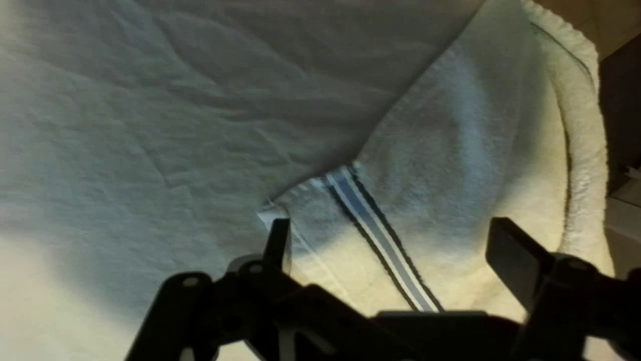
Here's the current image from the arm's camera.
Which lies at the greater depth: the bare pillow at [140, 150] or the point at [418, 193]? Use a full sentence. Measured from the camera, the farther of the bare pillow at [140, 150] and the point at [418, 193] is the point at [418, 193].
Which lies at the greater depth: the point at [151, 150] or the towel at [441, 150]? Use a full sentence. Measured from the camera, the farther of the point at [151, 150] and the towel at [441, 150] is the towel at [441, 150].
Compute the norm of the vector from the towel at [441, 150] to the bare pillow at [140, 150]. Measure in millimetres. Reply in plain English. Straight-line distance, the towel at [441, 150] to the bare pillow at [140, 150]: 150 millimetres.
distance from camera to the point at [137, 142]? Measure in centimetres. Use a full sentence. Seen from the camera, the point at [137, 142] lies at a depth of 16.6 centimetres.
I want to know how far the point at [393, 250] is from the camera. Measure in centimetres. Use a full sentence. From where the picture was taken, the point at [393, 250] is about 21.5 centimetres away.
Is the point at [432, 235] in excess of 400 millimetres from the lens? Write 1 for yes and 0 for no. 0
